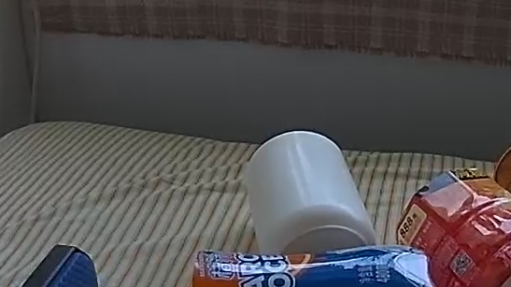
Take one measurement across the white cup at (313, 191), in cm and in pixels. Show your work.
Real size ≈ 6.5 cm
Endpoints: (250, 205), (354, 183)
Size in the image = sqrt((354 - 250)^2 + (205 - 183)^2) = 106 px
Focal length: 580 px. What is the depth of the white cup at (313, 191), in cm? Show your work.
Distance from the camera = focal length * real size / size in the image = 580 * 6.5 / 106 = 35.6 cm
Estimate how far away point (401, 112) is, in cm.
60.5
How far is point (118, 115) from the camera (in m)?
0.638
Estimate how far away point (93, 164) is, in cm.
46.4
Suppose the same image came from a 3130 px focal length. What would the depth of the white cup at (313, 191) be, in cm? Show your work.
Distance from the camera = focal length * real size / size in the image = 3130 * 6.5 / 106 = 191.9 cm
